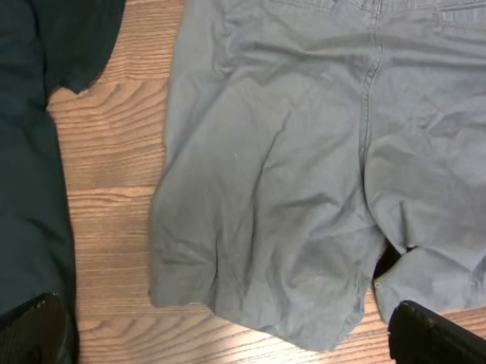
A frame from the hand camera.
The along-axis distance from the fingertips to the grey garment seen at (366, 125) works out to 31.9 centimeters.
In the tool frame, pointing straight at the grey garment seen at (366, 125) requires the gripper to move down.
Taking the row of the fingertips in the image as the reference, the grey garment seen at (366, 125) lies above it.
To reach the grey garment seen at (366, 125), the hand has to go right.
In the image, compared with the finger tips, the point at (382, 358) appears lower.
